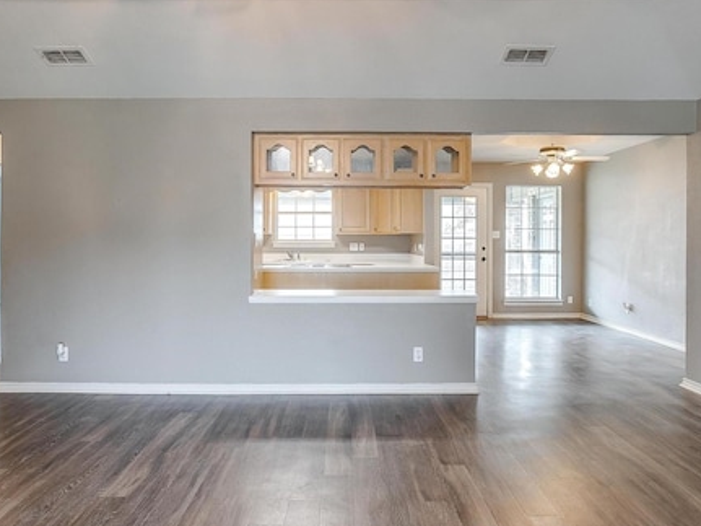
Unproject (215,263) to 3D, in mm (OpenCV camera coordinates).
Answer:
(-1136, -2, 3899)

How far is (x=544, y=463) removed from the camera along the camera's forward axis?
290 cm

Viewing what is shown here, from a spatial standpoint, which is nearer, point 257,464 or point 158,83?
point 257,464

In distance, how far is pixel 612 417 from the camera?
144 inches

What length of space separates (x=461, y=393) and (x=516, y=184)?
4.81m

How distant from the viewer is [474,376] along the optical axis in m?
4.13

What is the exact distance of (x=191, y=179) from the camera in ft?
12.7

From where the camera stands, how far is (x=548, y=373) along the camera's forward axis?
4761 mm

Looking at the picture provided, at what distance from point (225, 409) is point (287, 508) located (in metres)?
1.44

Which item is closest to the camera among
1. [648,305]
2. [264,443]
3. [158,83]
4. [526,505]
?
[526,505]

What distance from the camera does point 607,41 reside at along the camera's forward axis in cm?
358

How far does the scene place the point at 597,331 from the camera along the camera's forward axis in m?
6.89

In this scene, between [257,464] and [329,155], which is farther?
[329,155]

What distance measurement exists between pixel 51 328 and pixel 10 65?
6.93ft

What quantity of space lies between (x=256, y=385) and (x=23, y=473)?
5.70 ft

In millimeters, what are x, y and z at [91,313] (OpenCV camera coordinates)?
(-2174, 421, 3853)

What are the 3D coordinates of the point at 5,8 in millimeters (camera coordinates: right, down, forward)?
(-2433, -1788, 3124)

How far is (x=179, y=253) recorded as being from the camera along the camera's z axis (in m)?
3.88

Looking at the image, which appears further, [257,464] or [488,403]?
[488,403]

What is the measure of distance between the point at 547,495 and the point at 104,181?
3.80m

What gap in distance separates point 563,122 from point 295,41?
2.29m

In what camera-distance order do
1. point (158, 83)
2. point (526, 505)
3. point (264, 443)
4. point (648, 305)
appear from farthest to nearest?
point (648, 305) → point (158, 83) → point (264, 443) → point (526, 505)

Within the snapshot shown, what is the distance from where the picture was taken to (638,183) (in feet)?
21.9
